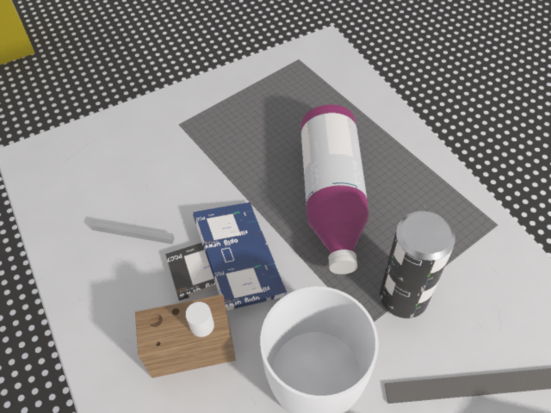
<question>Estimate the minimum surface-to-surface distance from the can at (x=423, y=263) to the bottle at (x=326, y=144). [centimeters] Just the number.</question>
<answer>2.9</answer>
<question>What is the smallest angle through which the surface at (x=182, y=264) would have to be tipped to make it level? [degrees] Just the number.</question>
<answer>0</answer>
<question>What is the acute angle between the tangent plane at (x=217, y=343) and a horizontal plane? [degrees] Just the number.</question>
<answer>89</answer>
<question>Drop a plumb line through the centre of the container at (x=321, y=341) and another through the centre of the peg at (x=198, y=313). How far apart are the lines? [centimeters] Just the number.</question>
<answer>11.3</answer>
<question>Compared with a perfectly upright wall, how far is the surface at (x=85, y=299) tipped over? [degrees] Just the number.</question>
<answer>90</answer>
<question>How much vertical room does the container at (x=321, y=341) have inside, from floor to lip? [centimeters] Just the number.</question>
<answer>9.0</answer>
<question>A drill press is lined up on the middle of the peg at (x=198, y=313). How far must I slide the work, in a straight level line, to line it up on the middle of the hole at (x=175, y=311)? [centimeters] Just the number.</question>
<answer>3.1</answer>
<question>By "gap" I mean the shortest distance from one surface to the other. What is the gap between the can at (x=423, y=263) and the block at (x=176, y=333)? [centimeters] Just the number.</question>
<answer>16.6</answer>
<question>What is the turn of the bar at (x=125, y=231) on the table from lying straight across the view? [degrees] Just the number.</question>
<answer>12</answer>
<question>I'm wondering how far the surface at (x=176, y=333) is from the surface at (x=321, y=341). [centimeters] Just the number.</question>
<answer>15.5</answer>
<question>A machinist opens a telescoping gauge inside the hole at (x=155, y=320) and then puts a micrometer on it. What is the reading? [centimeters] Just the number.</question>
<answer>1.4</answer>
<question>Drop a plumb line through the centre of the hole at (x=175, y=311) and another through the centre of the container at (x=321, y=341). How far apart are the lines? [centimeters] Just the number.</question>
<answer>14.3</answer>
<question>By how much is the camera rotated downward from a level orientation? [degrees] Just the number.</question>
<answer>55</answer>
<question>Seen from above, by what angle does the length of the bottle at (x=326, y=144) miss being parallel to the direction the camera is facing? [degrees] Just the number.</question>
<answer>1</answer>
